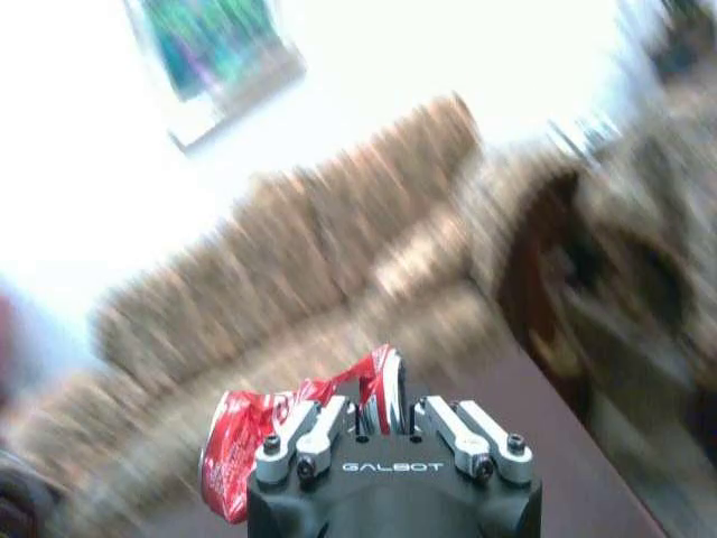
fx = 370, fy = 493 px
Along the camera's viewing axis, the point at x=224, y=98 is 1.577 metres out.
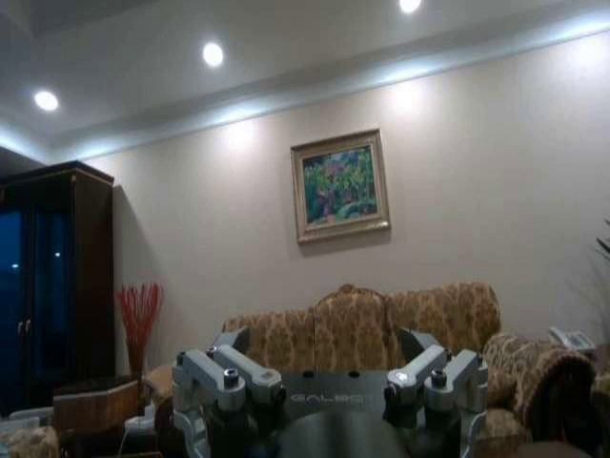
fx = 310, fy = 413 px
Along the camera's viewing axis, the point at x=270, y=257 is 2.731 metres out.
